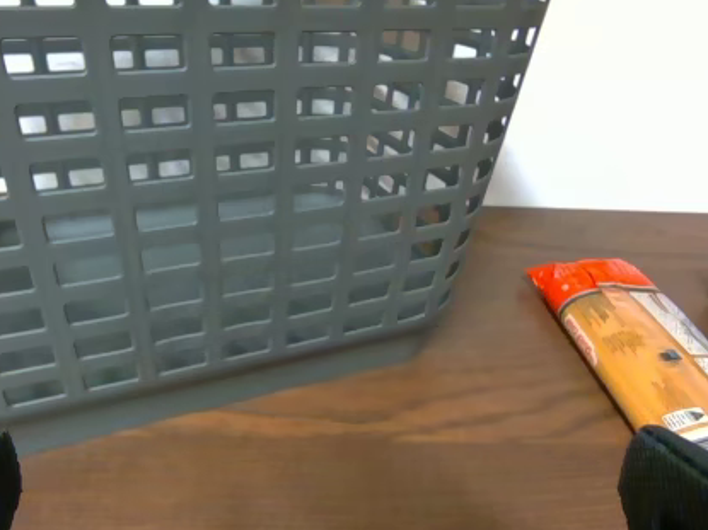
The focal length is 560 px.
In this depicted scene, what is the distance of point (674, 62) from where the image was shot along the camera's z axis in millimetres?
575

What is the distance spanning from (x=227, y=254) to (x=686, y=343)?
30.0cm

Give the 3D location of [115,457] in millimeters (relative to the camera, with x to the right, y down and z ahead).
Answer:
(-131, 106, 294)

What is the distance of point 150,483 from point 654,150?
597mm

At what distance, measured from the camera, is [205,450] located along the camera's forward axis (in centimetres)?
30.4

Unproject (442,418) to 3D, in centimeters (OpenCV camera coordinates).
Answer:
(5.4, 9.4, 34.1)

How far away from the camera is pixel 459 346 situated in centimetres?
40.5

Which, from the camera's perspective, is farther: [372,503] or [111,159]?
[372,503]

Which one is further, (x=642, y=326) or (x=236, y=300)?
(x=642, y=326)

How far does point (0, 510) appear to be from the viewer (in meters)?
0.090

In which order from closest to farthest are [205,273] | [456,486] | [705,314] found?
[205,273] < [456,486] < [705,314]

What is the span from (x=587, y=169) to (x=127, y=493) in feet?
1.832

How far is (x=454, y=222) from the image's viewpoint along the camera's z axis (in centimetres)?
31.5

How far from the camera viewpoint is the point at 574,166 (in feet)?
2.042

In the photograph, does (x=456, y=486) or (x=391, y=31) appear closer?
(x=391, y=31)

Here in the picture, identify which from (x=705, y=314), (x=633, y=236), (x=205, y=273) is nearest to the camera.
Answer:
(x=205, y=273)

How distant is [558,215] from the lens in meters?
0.629

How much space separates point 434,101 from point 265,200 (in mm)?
91

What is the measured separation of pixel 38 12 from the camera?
17.5 centimetres

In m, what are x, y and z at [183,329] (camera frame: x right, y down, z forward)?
(-0.088, 0.033, 0.280)

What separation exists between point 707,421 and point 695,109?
0.414 m

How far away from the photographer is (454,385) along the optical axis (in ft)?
1.205

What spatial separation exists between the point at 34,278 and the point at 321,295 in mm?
144
